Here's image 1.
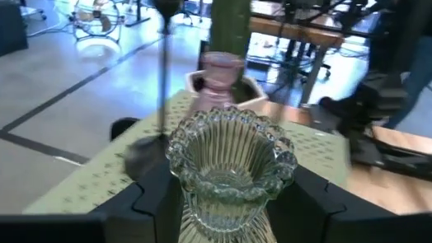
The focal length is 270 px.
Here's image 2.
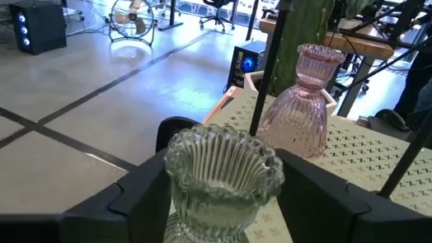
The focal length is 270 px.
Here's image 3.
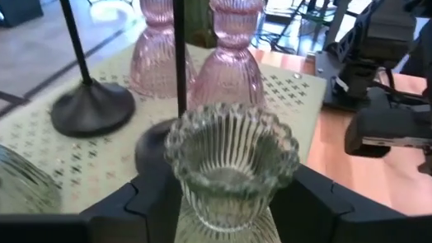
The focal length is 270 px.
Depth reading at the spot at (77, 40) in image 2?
About 10 feet.
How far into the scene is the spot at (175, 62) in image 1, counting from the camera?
Its depth is about 10 feet.
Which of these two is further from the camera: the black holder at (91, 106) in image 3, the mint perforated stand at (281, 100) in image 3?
The farther one is the mint perforated stand.
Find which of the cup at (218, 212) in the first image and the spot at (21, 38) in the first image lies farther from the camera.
I'd go with the spot at (21, 38) in the first image.
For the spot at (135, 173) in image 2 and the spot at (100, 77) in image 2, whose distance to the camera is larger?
It's the spot at (100, 77) in image 2.
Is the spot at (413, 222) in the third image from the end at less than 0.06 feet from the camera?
no
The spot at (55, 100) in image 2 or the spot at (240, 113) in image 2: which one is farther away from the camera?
the spot at (55, 100) in image 2
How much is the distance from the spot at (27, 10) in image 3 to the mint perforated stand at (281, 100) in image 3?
It's about 11 feet.
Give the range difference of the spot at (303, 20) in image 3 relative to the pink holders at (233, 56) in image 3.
About 8 feet.
